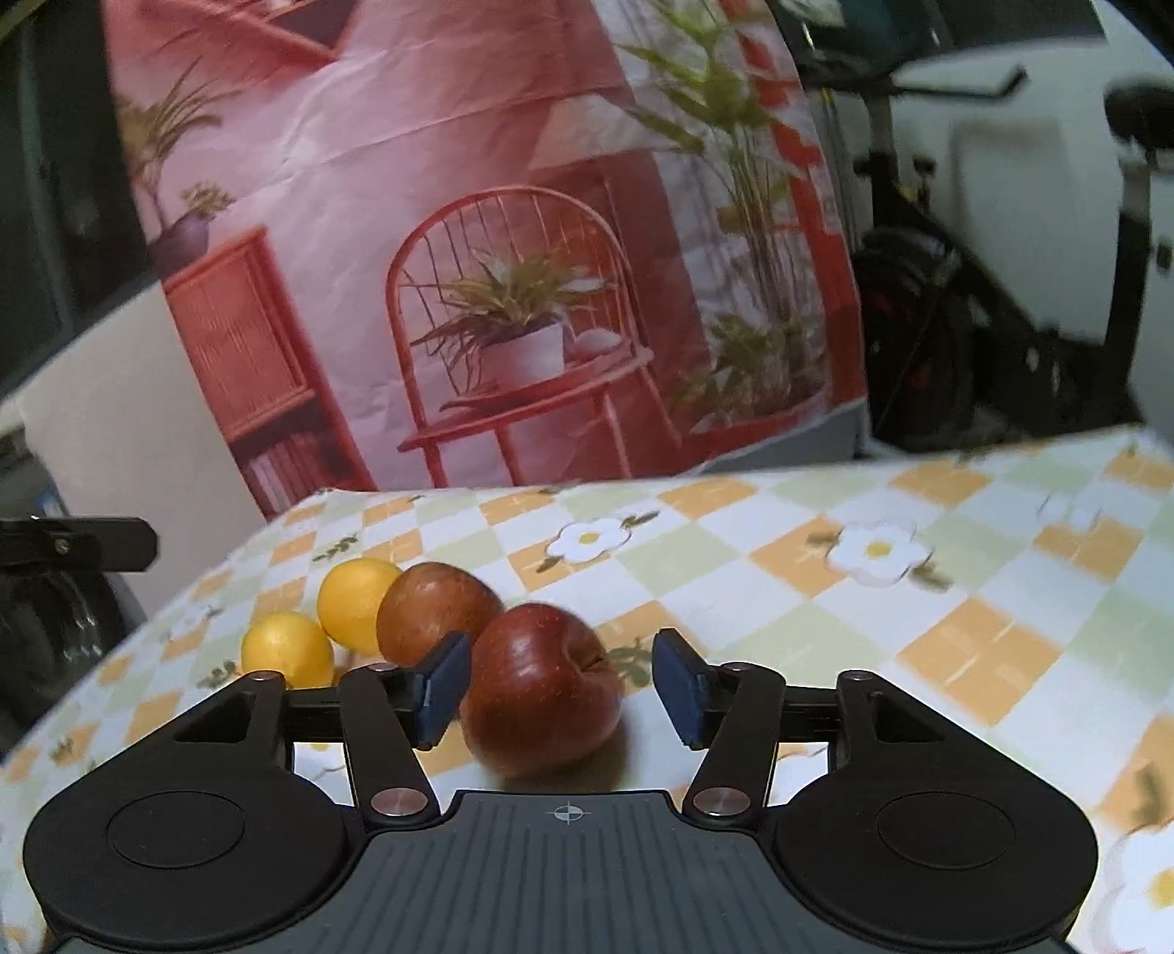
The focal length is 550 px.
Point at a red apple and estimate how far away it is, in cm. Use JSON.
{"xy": [544, 697], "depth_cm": 17.2}
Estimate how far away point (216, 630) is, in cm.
40.3
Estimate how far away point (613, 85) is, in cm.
72.9
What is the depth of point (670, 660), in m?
0.123
